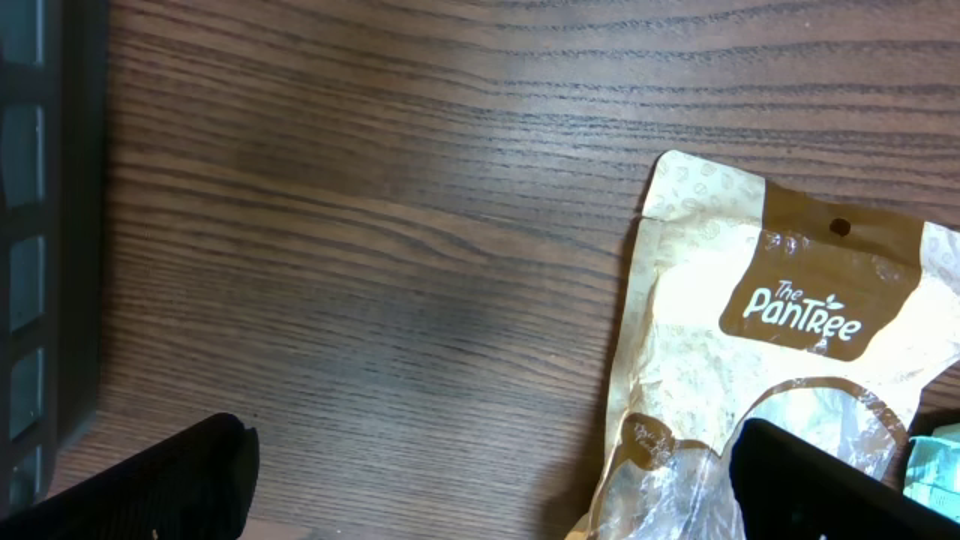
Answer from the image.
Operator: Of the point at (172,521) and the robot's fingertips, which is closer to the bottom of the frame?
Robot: the point at (172,521)
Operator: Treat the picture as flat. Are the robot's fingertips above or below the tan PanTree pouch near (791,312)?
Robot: below
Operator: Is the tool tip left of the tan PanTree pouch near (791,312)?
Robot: yes
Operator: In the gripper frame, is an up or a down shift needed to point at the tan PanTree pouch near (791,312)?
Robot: down
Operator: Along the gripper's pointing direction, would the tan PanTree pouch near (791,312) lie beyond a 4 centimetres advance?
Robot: yes
